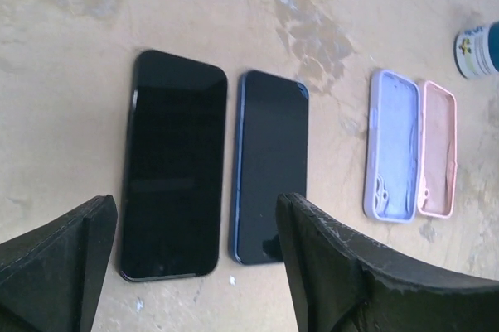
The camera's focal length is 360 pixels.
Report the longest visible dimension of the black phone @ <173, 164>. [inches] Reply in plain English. I'd put the black phone @ <173, 164> at 5.8 in.
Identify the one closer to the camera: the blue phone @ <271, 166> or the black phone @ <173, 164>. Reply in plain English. The nearer one is the black phone.
